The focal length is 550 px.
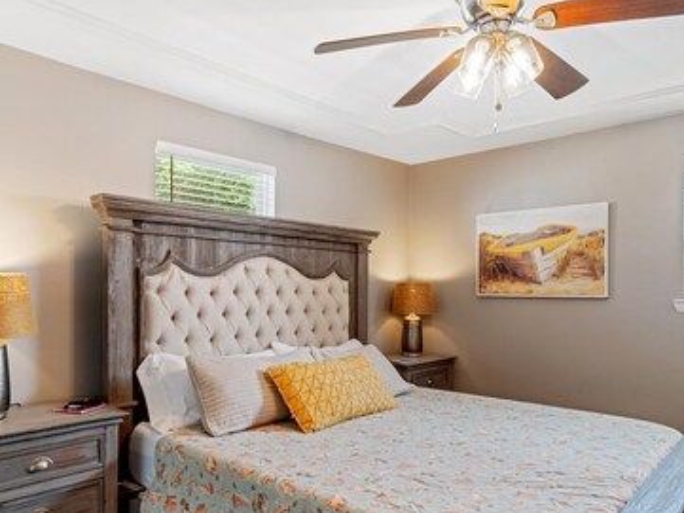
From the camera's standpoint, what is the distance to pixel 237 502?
2.04 metres

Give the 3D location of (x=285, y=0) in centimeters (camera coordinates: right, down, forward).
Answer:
(-23, -104, 227)

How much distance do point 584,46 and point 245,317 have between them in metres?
2.30

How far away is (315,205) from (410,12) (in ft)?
6.47

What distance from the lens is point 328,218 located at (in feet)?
13.9

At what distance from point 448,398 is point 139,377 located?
5.82 ft

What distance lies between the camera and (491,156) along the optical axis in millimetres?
4432

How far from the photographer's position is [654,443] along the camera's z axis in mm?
2433

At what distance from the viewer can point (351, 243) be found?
13.5 ft

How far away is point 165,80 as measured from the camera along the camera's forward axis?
3039 millimetres

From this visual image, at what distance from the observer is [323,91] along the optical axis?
326 cm

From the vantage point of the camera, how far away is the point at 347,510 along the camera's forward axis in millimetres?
1702

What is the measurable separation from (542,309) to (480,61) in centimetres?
258

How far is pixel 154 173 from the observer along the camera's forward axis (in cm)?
317

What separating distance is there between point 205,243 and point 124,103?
879 mm

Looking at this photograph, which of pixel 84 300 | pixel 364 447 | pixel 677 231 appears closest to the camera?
pixel 364 447

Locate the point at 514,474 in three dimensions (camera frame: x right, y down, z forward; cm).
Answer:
(64, 81, 204)

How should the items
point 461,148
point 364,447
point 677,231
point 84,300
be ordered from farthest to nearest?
point 461,148, point 677,231, point 84,300, point 364,447

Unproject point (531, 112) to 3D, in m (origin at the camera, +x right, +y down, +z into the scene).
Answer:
(1.21, -0.92, 3.59)

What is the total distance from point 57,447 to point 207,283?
3.80 ft

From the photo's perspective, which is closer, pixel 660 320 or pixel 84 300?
pixel 84 300

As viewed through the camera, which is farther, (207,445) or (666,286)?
(666,286)

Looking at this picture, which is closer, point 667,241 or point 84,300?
point 84,300
